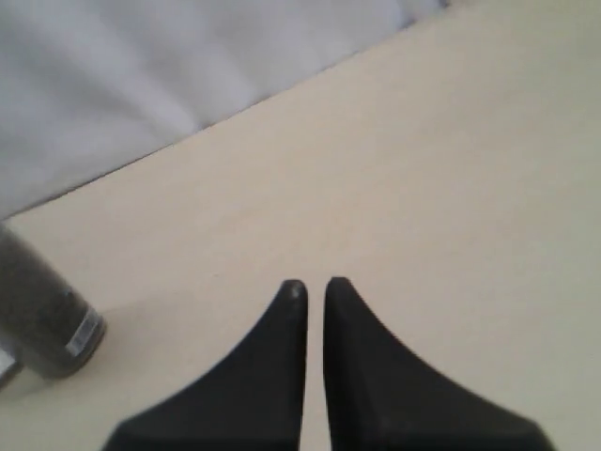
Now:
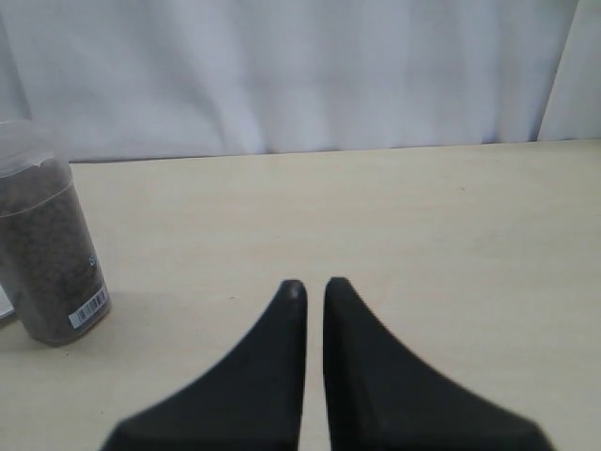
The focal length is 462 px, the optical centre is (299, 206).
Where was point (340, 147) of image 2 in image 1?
[268, 94]
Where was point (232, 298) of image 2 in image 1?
[211, 271]
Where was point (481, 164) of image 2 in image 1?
[403, 55]
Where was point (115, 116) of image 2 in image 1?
[44, 150]
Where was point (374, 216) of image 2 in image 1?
[318, 144]
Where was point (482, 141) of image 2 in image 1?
[396, 29]
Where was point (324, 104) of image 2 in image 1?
[234, 58]
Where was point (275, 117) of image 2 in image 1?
[194, 90]
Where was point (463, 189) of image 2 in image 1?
[392, 85]
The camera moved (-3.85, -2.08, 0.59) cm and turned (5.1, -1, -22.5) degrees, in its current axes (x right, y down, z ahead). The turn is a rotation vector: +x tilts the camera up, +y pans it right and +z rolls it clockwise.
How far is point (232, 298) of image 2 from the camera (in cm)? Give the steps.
In image 1: (211, 271)
Lens distortion: small
Corrected for the turn = (211, 271) rotated by (-5.1, 1, 22.5) degrees = (192, 274)
Parallax in x = 192 - 232 = -40 px
Pixels from centre = 192 - 299 = -107 px
Depth = (focal length * move right - pixels from centre * move ahead) / parallax = (462 * (-3.85) - (-107) * 0.59) / (-40) = (-1778.7 - (-63.13)) / (-40) = -1715.57 / (-40) = 42.9 cm
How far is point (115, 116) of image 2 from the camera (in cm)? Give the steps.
In image 1: (44, 150)
Lens distortion: small
Corrected for the turn = (44, 150) rotated by (-5.1, 1, 22.5) degrees = (90, 101)
Parallax in x = 90 - 115 = -25 px
Pixels from centre = 90 - 299 = -209 px
Depth = (focal length * move right - pixels from centre * move ahead) / parallax = (462 * (-3.85) - (-209) * 0.59) / (-25) = (-1778.7 - (-123.31)) / (-25) = -1655.39 / (-25) = 66.2 cm
